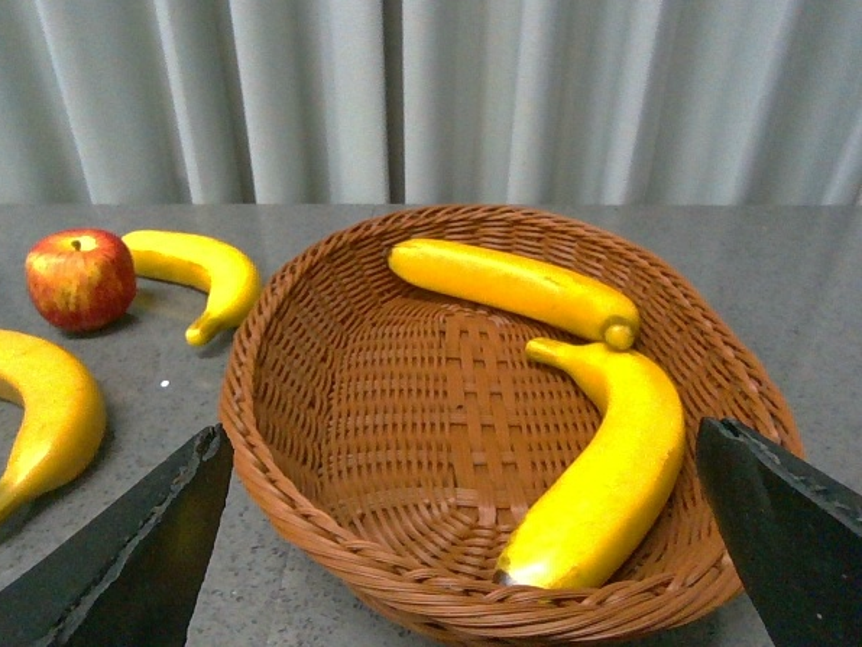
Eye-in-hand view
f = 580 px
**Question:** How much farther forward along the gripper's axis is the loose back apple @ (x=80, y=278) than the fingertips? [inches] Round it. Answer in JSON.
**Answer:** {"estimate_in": 11}

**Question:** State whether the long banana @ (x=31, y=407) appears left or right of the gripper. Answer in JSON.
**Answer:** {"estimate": "left"}

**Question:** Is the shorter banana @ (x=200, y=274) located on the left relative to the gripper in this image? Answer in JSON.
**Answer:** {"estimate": true}

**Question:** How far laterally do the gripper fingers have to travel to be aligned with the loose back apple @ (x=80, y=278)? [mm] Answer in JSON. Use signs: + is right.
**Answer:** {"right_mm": -231}

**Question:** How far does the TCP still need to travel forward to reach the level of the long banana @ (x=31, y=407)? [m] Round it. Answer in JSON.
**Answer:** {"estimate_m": 0.16}

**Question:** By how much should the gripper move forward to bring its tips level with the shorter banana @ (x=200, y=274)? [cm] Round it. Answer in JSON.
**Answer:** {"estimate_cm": 33}

